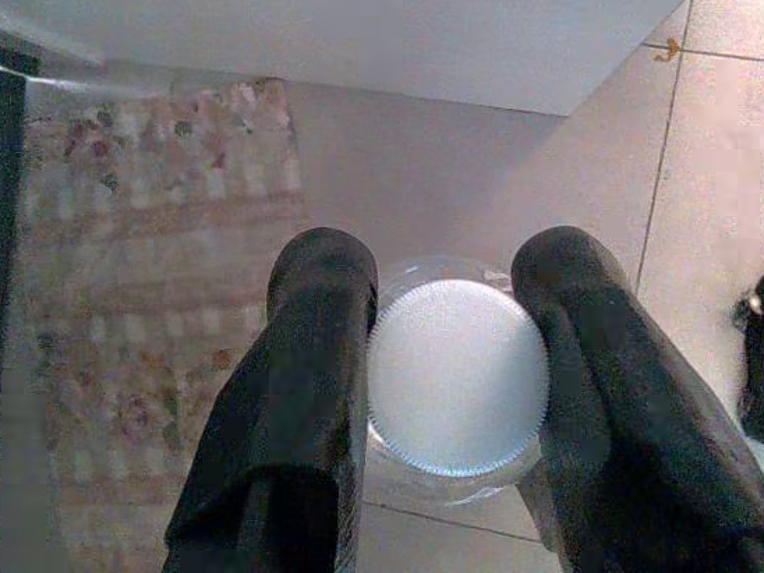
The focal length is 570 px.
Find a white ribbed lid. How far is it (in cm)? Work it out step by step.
Location: (456, 353)
Edges: (458, 280), (458, 476)
Apparent size = 476 − 280 = 196 px
Real size ≈ 2.8 cm
Distance = focal length × real size / apparent size = 570 × 2.8 / 196 = 8.1 cm
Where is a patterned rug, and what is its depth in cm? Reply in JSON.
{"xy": [162, 204], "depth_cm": 68.4}
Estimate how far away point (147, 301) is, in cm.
69.4
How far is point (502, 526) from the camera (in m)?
0.66
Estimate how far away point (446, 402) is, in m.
0.08
